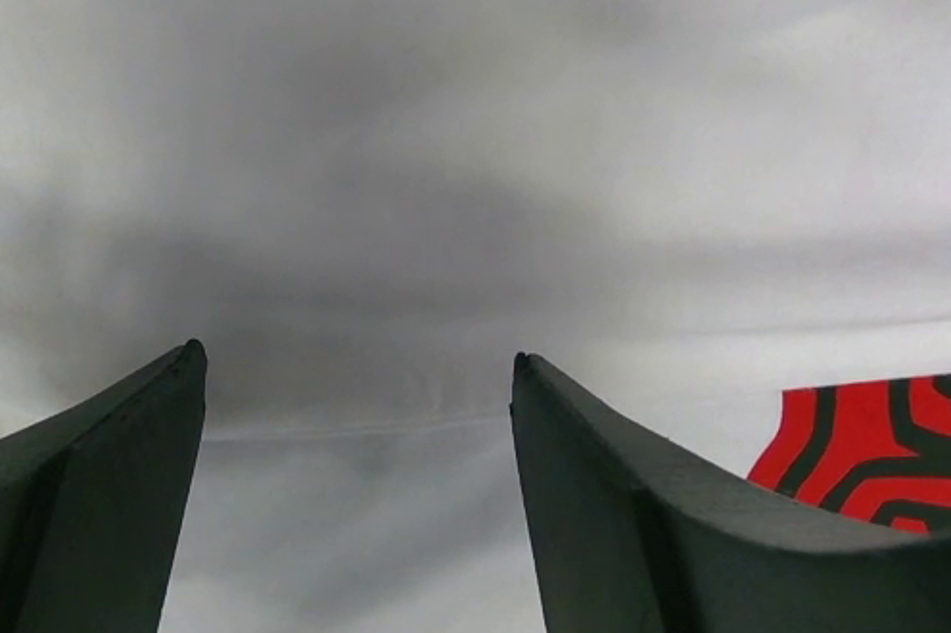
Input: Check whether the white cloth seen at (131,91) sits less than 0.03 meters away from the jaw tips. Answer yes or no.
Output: No
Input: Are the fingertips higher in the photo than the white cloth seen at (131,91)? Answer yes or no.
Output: No
